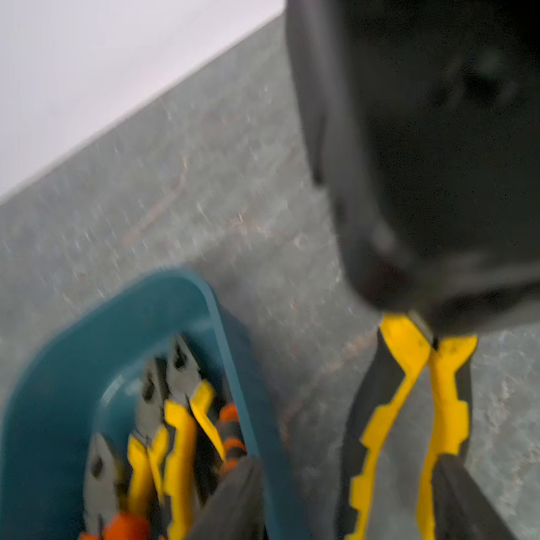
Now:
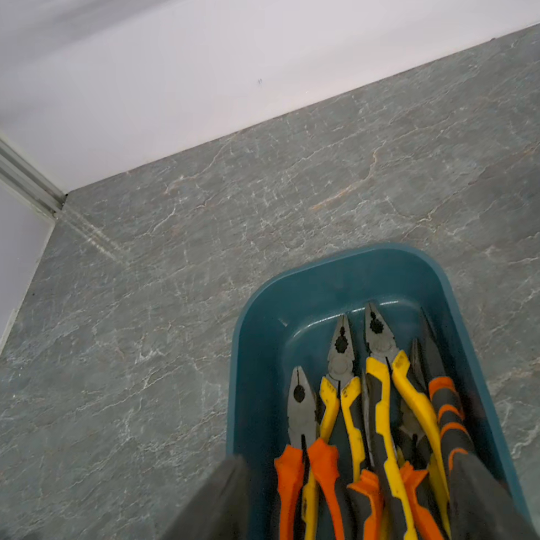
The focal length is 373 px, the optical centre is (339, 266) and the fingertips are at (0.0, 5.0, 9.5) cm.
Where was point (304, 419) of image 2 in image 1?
[102, 497]
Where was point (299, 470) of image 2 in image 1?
out of view
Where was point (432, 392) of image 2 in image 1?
[221, 425]
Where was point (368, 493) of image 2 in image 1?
out of view
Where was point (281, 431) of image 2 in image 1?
[82, 519]
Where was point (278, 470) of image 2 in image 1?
out of view
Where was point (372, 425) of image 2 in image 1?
[164, 484]
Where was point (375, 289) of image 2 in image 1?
[186, 313]
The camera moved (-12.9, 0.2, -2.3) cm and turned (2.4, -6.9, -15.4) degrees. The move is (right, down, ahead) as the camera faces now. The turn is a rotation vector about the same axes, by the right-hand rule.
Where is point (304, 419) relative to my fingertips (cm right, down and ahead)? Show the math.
Same point in image 1: (102, 497)
Lens distortion: small
With the camera's turn undone = (102, 497) rotated by (-2.4, 6.9, 15.4) degrees = (106, 438)
Shift in x = 106 - 304 = -198 px
Pixels from centre = 106 - 339 = -233 px
Depth = (focal length * move right - pixels from centre * move ahead) / shift = (373 * (-12.9) - (-233) * (-2.3)) / (-198) = (-4811.7 - 535.9) / (-198) = -5347.6 / (-198) = 27.0 cm
Right of the camera ~ -2.6 cm
Down from the camera ~ 10.4 cm
From the fingertips = (right, down, depth) - fingertips = (-2.6, 10.4, 27.0) - (0.0, 5.0, 9.5) = (-2.6, 5.4, 17.5) cm
Between the fingers? no
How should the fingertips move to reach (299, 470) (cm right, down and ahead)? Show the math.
Same point in image 1: out of view, so can't triangulate
Estimated depth ~ 25.7 cm
Right of the camera ~ -2.8 cm
Down from the camera ~ 13.2 cm
From the fingertips = (right, down, depth) - fingertips = (-2.8, 13.2, 25.7) - (0.0, 5.0, 9.5) = (-2.8, 8.2, 16.2) cm
Between the fingers? no
